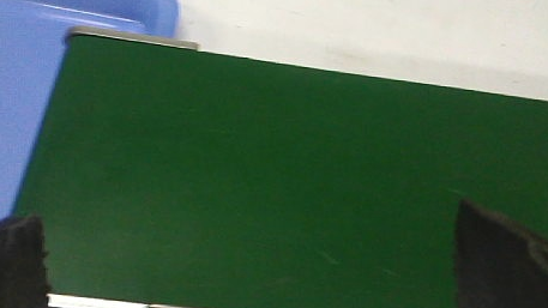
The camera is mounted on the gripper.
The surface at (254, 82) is 6 cm above the work surface.
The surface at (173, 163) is 6 cm above the work surface.
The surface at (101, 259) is 6 cm above the work surface.
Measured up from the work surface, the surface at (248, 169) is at 6 cm.
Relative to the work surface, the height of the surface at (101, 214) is 6 cm.
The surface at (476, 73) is 0 cm above the work surface.
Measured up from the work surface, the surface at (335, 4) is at 0 cm.
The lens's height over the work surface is 35 cm.
